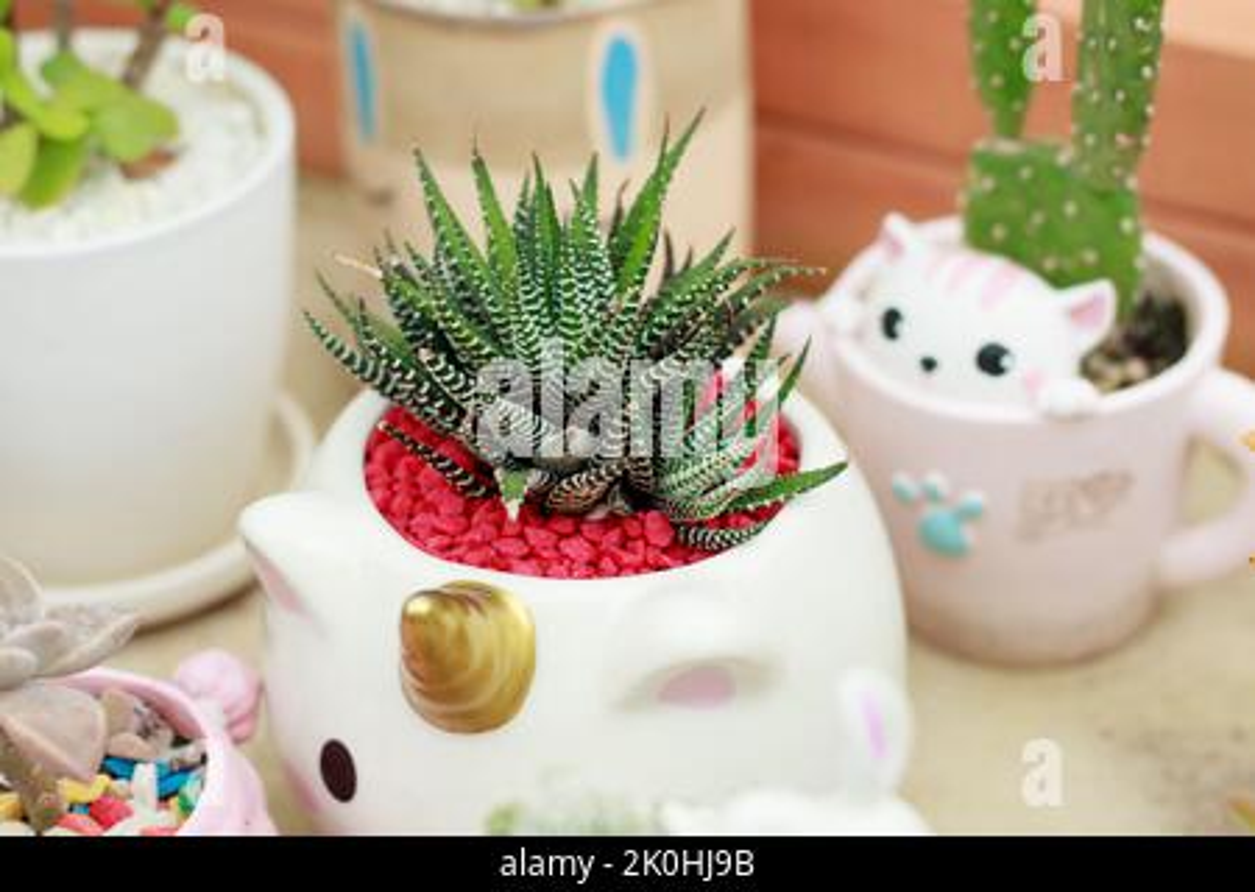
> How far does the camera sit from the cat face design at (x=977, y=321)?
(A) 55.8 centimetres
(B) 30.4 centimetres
(A) 55.8 centimetres
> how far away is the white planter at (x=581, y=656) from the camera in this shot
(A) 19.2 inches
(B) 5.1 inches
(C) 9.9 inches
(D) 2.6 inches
(A) 19.2 inches
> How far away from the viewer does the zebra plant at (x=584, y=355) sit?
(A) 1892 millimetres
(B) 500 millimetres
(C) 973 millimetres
(B) 500 millimetres
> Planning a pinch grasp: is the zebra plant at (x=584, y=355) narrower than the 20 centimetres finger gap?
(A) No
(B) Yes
(B) Yes
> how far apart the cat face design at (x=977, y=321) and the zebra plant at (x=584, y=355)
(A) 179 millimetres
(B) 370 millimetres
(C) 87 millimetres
(C) 87 millimetres
